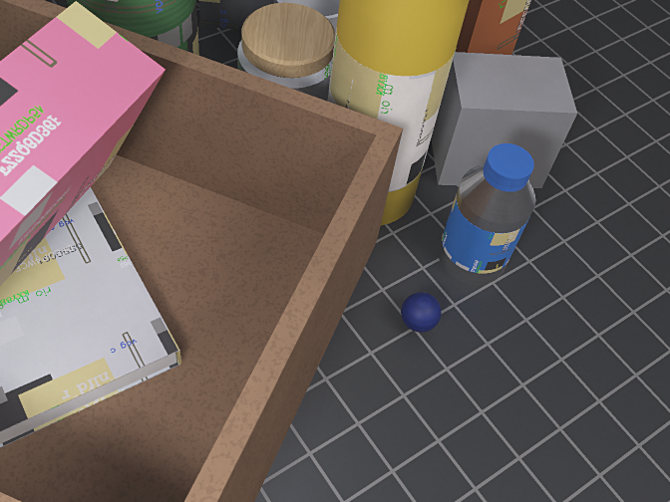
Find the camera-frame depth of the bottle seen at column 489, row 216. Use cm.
Around 51.9 cm.
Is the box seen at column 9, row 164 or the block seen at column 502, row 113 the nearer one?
The box.
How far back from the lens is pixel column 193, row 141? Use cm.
Around 56.5 cm.
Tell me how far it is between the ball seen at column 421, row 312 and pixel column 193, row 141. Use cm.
Around 19.9 cm.
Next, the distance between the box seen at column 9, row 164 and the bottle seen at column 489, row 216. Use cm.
Around 29.1 cm.
